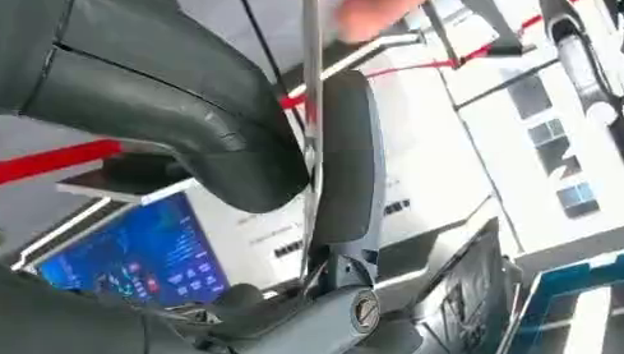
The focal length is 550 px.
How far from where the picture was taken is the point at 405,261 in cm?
517.4

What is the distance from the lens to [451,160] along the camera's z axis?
17.576 feet

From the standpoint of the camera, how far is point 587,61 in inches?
67.73

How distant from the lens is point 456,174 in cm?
533.4

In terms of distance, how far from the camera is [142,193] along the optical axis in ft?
3.522
